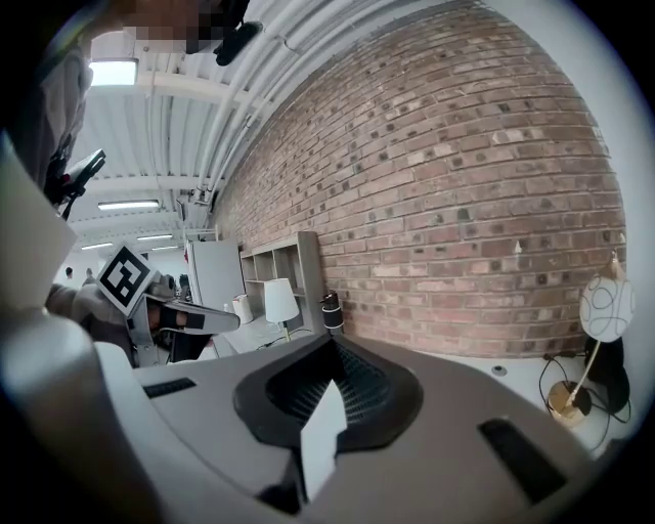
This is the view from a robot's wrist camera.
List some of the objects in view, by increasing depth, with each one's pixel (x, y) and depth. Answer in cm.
- white table lamp: [280, 304]; 65.0 cm
- gray cube shelf: [295, 258]; 96.6 cm
- white paper towel roll: [241, 306]; 109.3 cm
- white cabinet: [214, 268]; 138.7 cm

